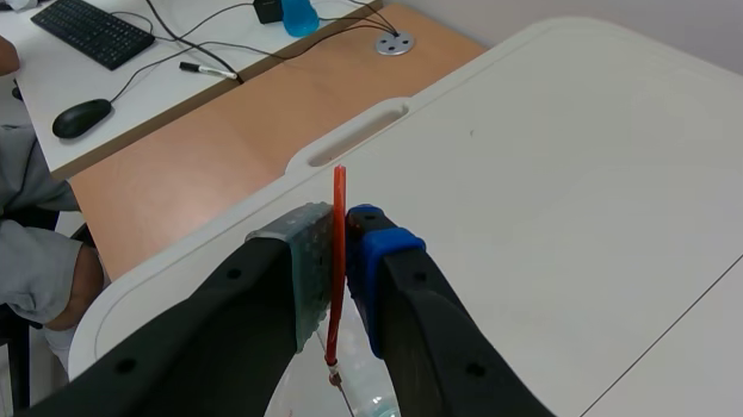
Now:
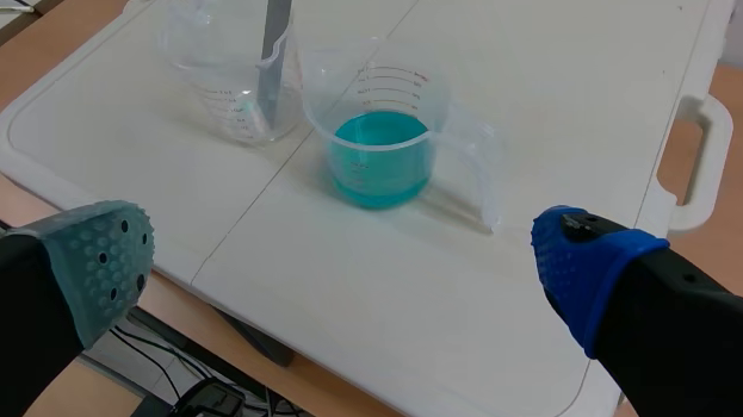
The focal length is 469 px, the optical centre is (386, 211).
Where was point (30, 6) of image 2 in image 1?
[234, 73]
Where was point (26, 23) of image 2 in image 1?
[227, 88]
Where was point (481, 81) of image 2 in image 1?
out of view
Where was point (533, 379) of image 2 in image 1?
out of view
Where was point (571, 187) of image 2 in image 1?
out of view
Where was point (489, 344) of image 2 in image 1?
out of view
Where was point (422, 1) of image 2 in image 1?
[709, 296]
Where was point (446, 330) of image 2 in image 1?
out of view
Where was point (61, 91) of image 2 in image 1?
[175, 277]
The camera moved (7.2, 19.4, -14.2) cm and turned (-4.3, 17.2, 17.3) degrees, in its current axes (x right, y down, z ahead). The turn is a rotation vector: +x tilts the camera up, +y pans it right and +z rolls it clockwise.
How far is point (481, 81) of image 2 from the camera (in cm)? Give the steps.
Same point in image 1: out of view, so can't triangulate
Depth by eye ≈ 41.2 cm
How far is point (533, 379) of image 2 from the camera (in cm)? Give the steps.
Same point in image 1: out of view, so can't triangulate
Depth by eye ≈ 28.3 cm
